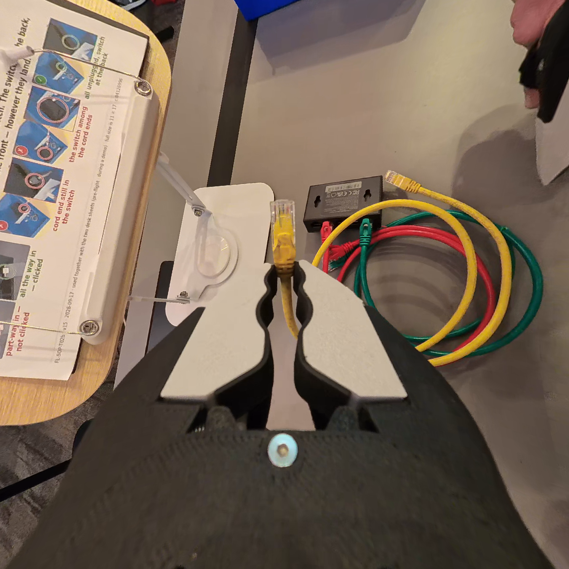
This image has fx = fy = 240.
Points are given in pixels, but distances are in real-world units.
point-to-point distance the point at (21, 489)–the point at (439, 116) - 1971mm
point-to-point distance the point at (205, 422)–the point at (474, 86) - 384mm
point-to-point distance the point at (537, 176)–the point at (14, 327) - 452mm
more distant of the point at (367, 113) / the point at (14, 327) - the point at (367, 113)
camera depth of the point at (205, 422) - 61mm
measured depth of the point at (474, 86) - 254mm
